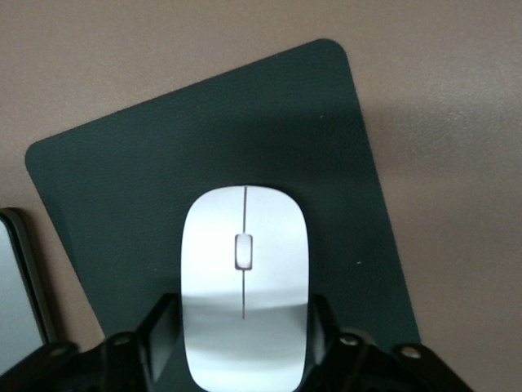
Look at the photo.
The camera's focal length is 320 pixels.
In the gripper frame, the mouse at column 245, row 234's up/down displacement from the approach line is 4.9 cm up.
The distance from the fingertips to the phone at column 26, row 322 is 11.0 cm.
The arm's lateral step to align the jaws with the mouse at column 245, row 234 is 0.3 cm right.
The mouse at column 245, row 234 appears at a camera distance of 13.6 cm.
